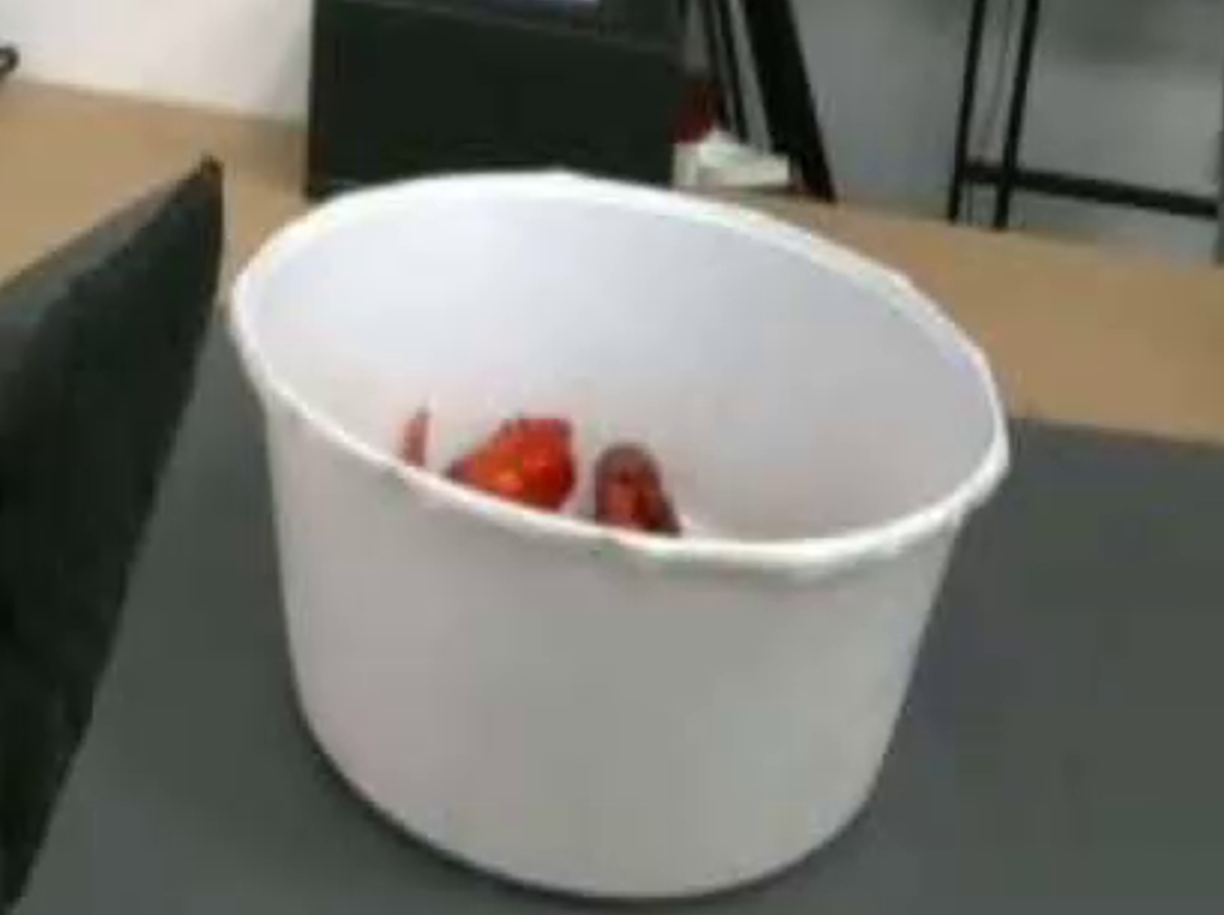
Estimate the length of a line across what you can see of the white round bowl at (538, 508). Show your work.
Actual span ≈ 19.5 cm
Edge pixels: (247, 385), (917, 668)
Span in pixels = √((917 - 247)² + (668 - 385)²) = 727 px
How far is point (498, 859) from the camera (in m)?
0.394
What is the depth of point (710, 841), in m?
0.393
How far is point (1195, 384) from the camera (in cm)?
76.9
